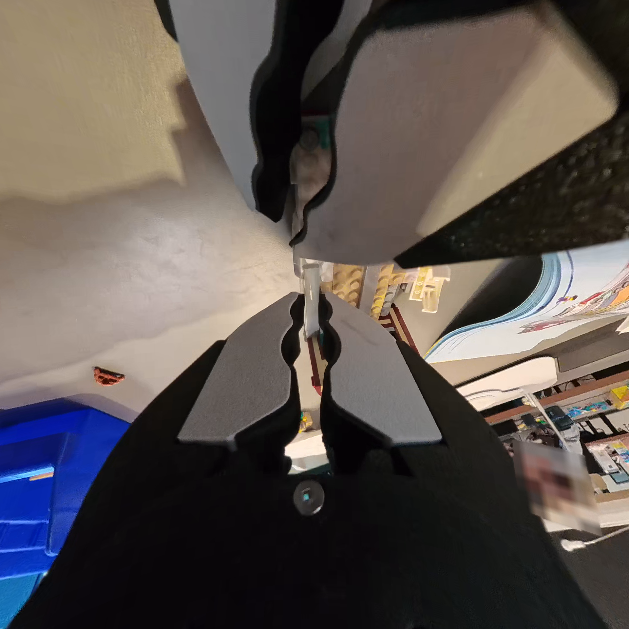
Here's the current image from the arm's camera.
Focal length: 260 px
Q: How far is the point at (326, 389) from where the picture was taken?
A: That's 7.7 centimetres.
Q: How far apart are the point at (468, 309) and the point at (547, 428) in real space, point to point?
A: My estimate is 157.7 centimetres.
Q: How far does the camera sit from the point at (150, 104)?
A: The camera is 8.9 centimetres from the point at (150, 104).
